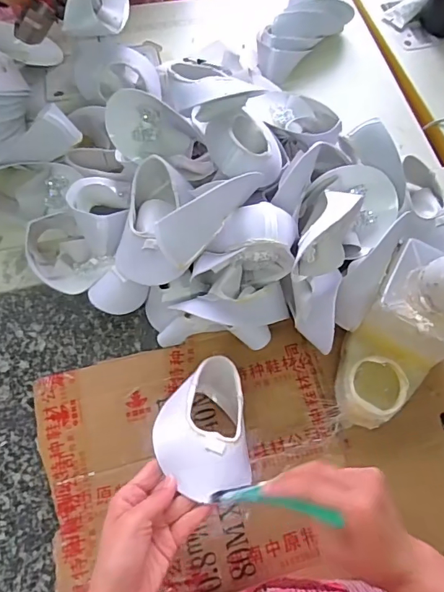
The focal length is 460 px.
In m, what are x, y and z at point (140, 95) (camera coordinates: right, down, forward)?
(-0.108, -0.264, 0.597)

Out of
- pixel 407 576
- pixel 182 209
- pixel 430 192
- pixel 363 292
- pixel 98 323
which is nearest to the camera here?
pixel 407 576

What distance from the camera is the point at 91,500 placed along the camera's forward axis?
20.99 inches

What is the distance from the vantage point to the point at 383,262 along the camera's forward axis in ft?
1.79

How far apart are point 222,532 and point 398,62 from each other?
34.44 inches

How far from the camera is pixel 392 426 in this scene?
1.962 ft

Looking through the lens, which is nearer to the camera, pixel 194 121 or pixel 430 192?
pixel 194 121

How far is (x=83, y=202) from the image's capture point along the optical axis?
65.1 cm

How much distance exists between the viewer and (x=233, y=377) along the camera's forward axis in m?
0.54

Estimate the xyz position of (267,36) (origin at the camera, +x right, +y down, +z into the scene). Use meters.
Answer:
(0.085, -0.481, 0.834)

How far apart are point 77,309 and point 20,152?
25.0 centimetres

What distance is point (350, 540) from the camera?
1.200 ft

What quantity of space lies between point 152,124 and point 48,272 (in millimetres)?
249

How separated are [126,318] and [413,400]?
39.7 centimetres

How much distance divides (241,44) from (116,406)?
0.74 metres

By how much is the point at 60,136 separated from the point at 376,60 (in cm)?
64.0

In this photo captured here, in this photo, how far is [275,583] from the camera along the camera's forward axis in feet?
1.48

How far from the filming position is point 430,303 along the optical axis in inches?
19.75

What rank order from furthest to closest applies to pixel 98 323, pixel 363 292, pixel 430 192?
pixel 430 192
pixel 98 323
pixel 363 292

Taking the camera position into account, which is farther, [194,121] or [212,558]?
[194,121]

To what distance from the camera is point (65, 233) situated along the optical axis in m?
0.72

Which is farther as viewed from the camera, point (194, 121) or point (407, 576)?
point (194, 121)

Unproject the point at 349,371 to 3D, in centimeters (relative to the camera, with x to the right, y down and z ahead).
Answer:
(15.7, 9.3, 56.2)
